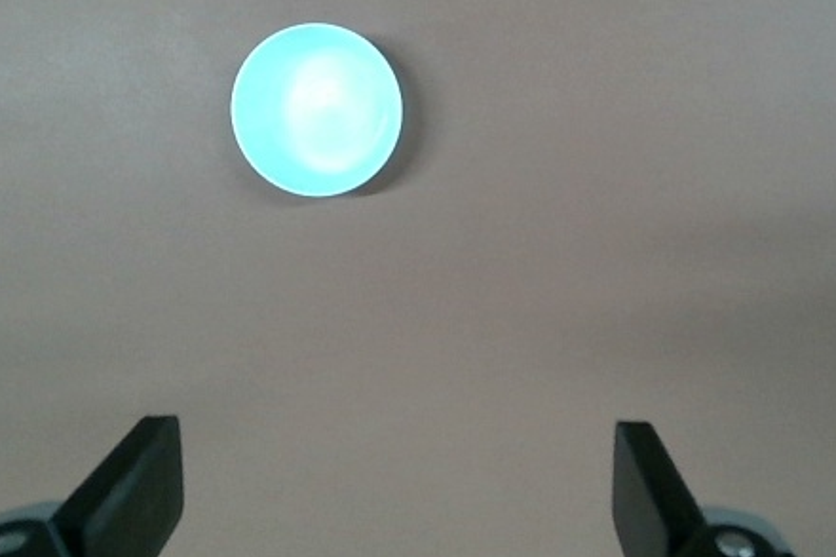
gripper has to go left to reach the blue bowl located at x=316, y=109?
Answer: yes
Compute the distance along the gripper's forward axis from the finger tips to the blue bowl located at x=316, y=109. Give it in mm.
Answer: 396 millimetres
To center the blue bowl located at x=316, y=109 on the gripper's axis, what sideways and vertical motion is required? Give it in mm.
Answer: left 88 millimetres, up 60 millimetres
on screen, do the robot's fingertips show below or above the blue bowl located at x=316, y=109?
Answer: below
